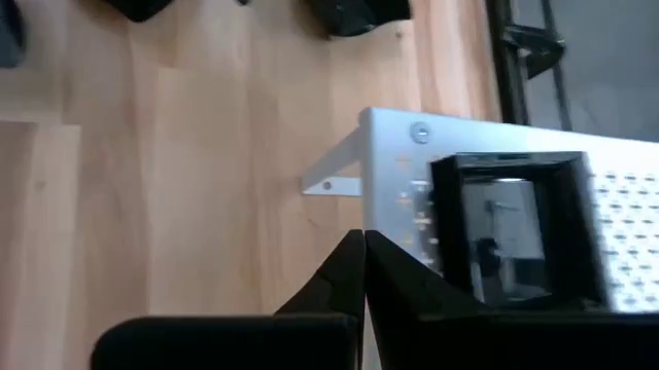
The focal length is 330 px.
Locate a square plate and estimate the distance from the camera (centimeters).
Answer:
(515, 231), 13.5 centimeters

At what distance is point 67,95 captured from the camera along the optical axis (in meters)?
0.226

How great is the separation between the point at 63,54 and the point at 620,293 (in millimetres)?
355

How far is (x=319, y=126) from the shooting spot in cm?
28.1

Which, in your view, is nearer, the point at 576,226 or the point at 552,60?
the point at 576,226

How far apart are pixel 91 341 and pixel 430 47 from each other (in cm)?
36.3

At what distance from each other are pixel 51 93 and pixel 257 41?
0.149 metres

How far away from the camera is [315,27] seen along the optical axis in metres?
0.297

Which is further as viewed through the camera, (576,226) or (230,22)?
(230,22)

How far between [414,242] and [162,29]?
0.820ft

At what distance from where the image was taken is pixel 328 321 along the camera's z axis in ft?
0.116

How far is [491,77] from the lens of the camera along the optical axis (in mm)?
350

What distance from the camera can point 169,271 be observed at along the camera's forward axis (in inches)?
8.91

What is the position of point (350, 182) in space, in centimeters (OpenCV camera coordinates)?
(1.2, -0.3, 28.0)

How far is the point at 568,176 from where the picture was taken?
0.458 ft

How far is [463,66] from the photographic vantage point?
342 mm

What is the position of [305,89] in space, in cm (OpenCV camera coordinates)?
(-2.6, -8.1, 28.3)
